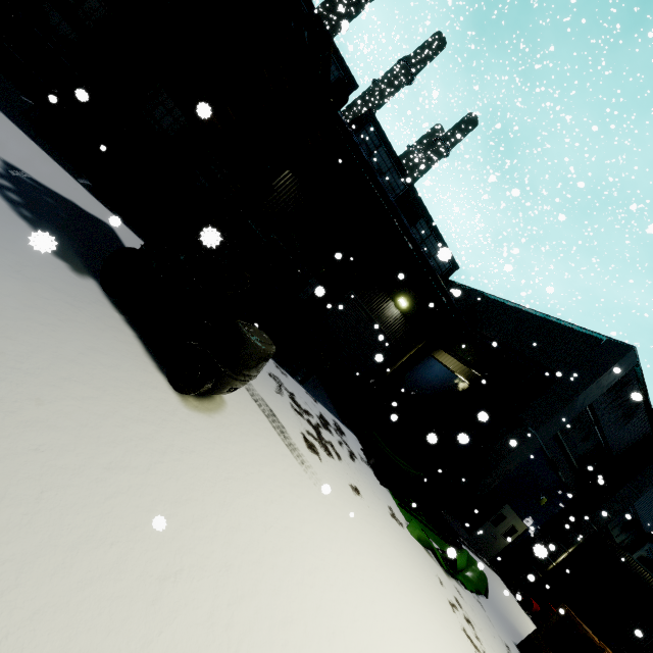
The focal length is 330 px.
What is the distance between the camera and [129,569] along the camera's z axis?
83.6 inches

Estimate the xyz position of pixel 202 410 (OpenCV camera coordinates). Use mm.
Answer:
(-1646, 1118, 4336)

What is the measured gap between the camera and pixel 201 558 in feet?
8.70

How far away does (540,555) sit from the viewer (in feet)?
13.9

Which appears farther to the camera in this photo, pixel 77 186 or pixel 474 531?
pixel 474 531

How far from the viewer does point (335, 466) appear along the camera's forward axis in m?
7.27

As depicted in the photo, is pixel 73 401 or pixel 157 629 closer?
pixel 157 629

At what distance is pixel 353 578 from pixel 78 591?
12.0 feet

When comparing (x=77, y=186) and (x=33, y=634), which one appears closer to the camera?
(x=33, y=634)

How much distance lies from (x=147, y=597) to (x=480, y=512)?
49.3ft

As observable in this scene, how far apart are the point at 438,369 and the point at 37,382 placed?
17.7 m

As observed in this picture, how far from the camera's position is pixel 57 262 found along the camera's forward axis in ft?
13.3

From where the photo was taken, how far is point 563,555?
15.0 meters

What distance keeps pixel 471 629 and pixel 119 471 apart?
827cm

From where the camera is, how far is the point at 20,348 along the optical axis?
2.68 metres

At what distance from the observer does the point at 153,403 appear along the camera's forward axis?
11.8 ft

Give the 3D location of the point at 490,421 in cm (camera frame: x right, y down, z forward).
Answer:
(714, 416, 1423)

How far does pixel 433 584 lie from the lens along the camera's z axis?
6961 millimetres

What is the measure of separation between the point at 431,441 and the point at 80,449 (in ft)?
16.9

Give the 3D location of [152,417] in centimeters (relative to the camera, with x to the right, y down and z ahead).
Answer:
(-181, 95, 340)

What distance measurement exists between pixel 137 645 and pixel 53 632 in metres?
0.48

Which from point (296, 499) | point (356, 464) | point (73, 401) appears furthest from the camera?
point (356, 464)

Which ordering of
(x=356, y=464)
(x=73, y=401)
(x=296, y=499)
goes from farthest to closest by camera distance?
(x=356, y=464) → (x=296, y=499) → (x=73, y=401)
